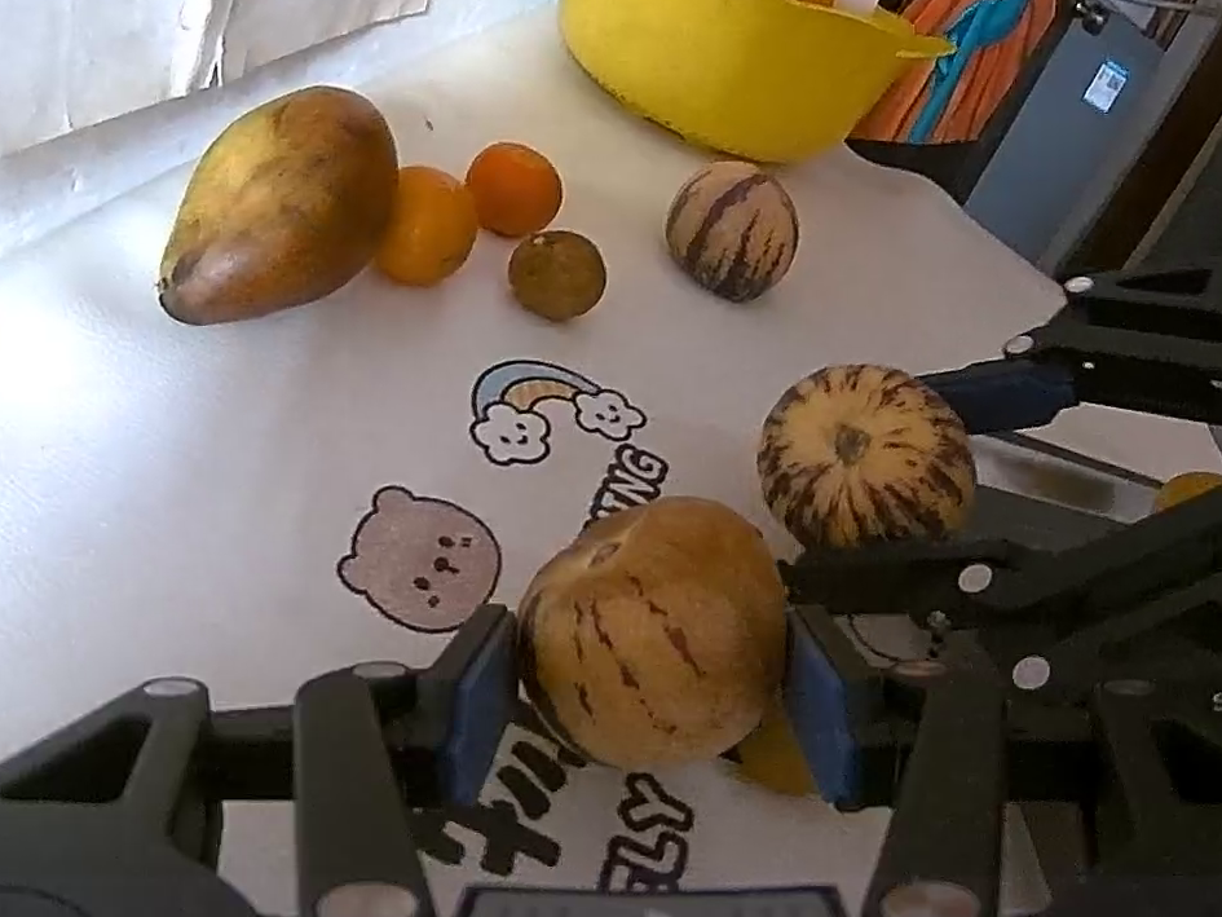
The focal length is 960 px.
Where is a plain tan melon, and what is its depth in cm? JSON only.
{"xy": [654, 651], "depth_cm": 13.4}
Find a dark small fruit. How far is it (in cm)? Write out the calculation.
Pixel: (557, 273)
Edges: (507, 277), (607, 277)
Span in pixels = 607 − 507 = 100 px
Actual span ≈ 2.9 cm
Depth = focal length × actual span ÷ span in pixels = 960 × 2.9 ÷ 100 = 27.8 cm
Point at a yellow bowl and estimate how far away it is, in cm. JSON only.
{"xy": [732, 69], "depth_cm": 41.2}
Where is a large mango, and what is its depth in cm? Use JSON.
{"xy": [286, 204], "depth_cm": 20.6}
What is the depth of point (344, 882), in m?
0.06
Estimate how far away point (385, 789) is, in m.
0.08
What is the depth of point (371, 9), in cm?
32.6
